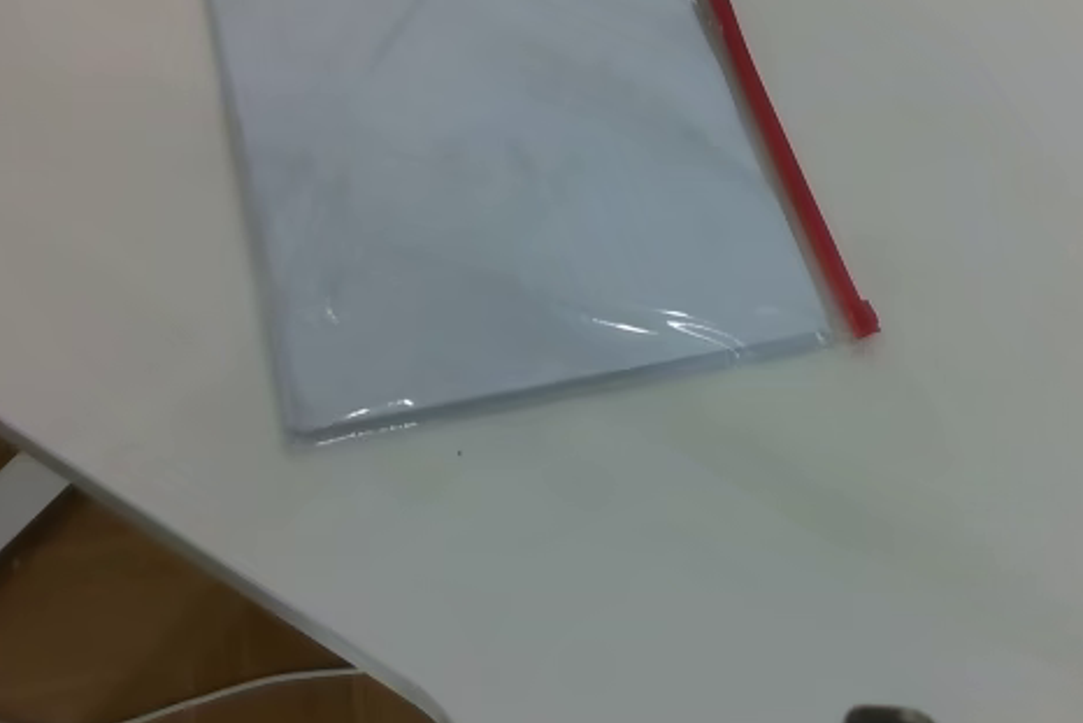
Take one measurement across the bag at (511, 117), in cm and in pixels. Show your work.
True size ≈ 23.2 cm
Edges: (238, 169), (756, 72)
Apparent size = √((756 - 238)² + (169 - 72)²) = 527 px
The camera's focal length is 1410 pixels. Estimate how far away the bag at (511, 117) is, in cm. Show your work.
Distance from the camera = focal length × true size / apparent size = 1410 × 23.2 / 527 = 62.1 cm
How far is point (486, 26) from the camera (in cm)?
64.6
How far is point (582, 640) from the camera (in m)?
0.496
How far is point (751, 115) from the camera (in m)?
0.633
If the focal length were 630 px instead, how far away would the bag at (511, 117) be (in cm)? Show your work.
Distance from the camera = focal length × true size / apparent size = 630 × 23.2 / 527 = 27.7 cm
